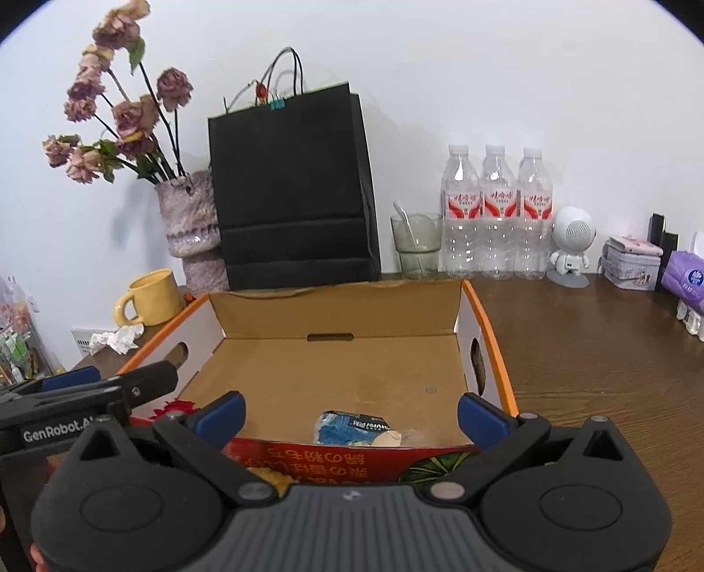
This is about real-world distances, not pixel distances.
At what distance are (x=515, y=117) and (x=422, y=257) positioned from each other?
0.989 feet

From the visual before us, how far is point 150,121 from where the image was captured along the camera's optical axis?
1.207ft

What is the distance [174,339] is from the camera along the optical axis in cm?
33.1

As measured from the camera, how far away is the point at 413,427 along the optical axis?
264 mm

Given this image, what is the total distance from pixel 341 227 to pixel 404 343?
0.200 meters

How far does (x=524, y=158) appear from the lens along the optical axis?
43.9 cm

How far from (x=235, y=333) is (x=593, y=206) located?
64.6 centimetres

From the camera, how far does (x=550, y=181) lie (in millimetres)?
428

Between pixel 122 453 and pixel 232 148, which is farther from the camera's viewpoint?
pixel 232 148

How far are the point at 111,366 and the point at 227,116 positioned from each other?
433 mm

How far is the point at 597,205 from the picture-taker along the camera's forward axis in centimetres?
45.5

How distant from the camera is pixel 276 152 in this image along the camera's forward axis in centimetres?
43.7

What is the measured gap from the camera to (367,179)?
476mm

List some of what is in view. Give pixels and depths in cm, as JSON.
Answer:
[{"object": "blue crumpled packet", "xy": [352, 434], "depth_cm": 22.4}]

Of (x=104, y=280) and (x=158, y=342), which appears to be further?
(x=104, y=280)

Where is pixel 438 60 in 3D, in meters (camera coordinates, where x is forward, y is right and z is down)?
(0.404, 0.140, -0.425)

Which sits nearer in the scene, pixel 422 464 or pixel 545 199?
pixel 422 464

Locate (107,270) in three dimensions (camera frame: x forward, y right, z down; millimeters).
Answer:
(762, -733, -139)
